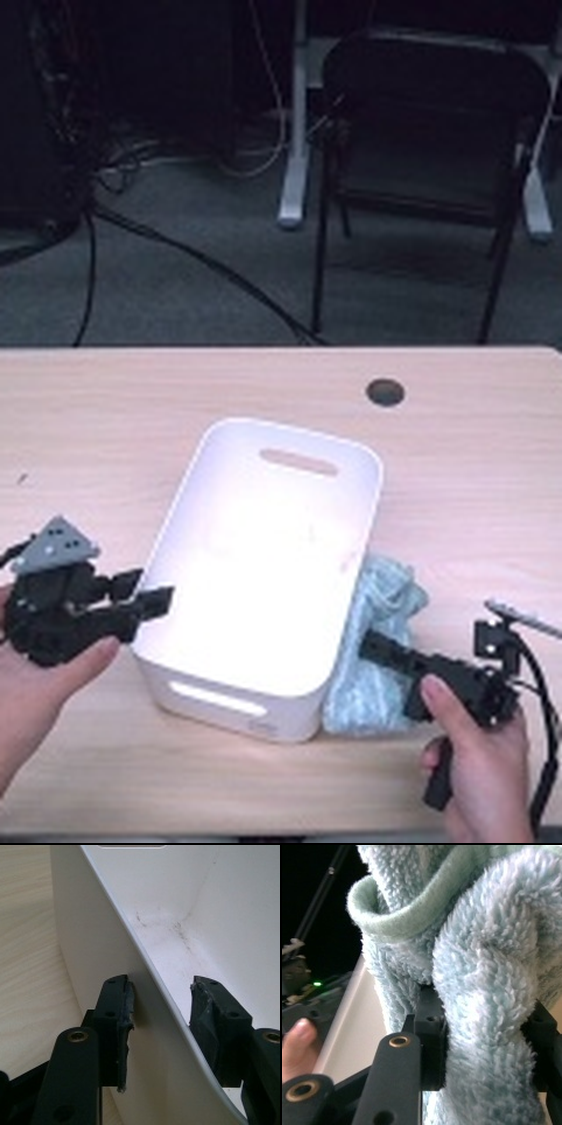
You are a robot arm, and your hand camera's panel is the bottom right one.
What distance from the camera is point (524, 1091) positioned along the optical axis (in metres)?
0.064

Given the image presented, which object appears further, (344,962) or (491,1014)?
(344,962)

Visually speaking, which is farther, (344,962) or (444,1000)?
(344,962)

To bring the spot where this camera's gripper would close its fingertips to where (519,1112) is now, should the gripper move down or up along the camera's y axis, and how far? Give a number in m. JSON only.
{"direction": "down", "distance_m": 0.027}

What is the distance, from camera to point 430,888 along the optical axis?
7.0 cm

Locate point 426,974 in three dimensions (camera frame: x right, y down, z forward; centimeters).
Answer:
(0.2, -0.4, 8.4)

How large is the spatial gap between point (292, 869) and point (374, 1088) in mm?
1458

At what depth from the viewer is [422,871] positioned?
0.069 meters

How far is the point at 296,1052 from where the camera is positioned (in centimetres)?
27.0

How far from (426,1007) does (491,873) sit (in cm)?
4.2

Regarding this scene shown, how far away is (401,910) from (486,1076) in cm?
5.1

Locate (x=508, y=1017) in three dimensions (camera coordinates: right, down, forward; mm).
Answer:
(23, 8, 64)

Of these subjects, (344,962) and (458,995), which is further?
(344,962)

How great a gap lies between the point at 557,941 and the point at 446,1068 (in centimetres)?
4.9

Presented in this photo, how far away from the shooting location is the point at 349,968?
1.366 metres

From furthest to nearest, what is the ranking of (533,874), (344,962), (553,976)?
(344,962)
(553,976)
(533,874)

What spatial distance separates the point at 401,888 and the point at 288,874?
1.421 meters

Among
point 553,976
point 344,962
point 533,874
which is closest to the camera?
point 533,874

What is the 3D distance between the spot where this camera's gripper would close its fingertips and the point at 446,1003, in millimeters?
38

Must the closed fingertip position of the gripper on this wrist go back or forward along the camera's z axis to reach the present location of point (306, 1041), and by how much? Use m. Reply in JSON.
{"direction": "forward", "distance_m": 0.156}

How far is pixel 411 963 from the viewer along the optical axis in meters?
0.082

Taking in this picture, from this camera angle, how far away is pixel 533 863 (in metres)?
0.060

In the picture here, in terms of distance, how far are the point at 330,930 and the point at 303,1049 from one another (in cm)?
116.0

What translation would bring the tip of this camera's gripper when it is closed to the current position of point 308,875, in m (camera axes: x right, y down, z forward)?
(-0.566, -0.534, 1.177)

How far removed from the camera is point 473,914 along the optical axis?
66 millimetres

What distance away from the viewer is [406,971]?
8.6 cm

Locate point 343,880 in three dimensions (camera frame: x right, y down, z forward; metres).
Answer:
(-0.400, -0.539, 1.355)
